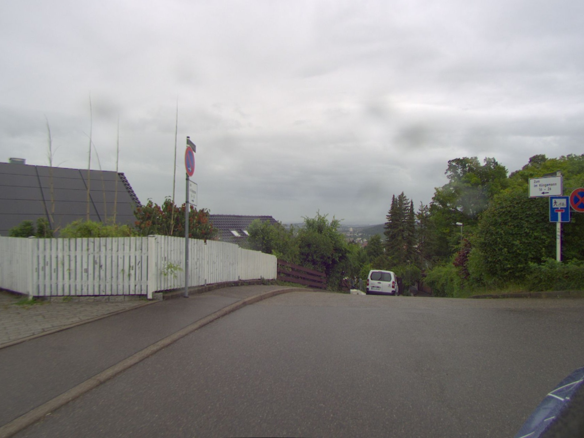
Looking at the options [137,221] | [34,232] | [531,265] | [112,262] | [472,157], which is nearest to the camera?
[112,262]

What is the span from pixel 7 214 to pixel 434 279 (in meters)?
49.9

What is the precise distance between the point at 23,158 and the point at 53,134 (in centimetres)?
1135

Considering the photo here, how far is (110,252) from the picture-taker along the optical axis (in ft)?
20.5

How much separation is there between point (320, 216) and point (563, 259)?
1363cm

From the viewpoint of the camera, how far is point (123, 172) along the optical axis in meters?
17.6

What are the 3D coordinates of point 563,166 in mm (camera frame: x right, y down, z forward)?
(40898, -7577, 57530)

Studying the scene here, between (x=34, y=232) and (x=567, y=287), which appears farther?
(x=567, y=287)

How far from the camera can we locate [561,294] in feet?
29.0

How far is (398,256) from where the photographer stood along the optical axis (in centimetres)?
6735

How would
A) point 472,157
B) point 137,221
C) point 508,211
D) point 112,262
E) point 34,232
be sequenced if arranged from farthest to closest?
1. point 472,157
2. point 508,211
3. point 137,221
4. point 34,232
5. point 112,262

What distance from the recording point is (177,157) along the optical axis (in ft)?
22.7

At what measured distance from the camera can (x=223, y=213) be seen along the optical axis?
28158 mm

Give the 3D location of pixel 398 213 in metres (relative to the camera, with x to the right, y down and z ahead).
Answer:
(19.87, -0.97, 69.61)

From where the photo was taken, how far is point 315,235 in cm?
1943

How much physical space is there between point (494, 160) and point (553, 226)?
78068mm

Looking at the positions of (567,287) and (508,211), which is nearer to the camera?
(567,287)

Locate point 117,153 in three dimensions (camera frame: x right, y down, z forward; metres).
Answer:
(-3.31, -1.20, 6.66)

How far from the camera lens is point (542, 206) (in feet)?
33.4

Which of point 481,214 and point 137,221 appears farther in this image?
point 481,214

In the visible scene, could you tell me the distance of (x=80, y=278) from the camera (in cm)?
620

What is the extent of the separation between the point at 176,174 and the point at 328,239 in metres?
13.5

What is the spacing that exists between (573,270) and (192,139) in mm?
9128
